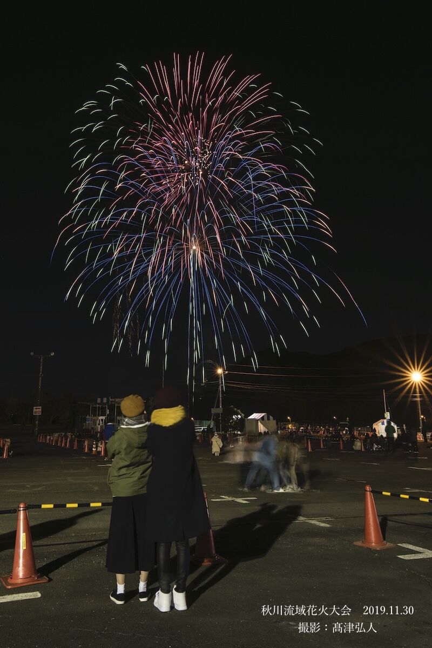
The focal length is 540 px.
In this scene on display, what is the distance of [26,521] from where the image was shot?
6289 millimetres

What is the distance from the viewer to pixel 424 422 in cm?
6178

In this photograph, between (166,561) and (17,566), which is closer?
(166,561)

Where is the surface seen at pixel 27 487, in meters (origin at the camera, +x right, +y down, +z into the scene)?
(-5.06, 4.38, 14.37)

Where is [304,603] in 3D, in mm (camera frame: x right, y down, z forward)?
(856, 2715, 5199)

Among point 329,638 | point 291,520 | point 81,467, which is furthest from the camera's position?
point 81,467

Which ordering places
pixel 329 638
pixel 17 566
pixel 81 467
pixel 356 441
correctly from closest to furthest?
pixel 329 638
pixel 17 566
pixel 81 467
pixel 356 441

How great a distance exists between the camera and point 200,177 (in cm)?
2147

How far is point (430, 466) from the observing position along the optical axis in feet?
70.3

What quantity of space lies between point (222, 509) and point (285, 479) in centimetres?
332

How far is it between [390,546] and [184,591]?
12.6ft

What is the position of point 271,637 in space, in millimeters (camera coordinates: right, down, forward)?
(455, 2578, 4410)

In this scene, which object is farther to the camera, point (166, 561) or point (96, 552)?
point (96, 552)

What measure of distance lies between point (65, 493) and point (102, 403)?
58.7 meters

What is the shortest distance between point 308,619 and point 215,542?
3.18m

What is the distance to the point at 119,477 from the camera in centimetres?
527

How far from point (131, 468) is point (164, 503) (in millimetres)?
666

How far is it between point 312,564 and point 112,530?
2.81m

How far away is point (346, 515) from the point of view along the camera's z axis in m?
10.2

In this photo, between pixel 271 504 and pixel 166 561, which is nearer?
pixel 166 561

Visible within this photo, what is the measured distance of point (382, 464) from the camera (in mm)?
22562

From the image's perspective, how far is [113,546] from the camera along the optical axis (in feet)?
16.8

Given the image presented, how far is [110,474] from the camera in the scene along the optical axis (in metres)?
5.36
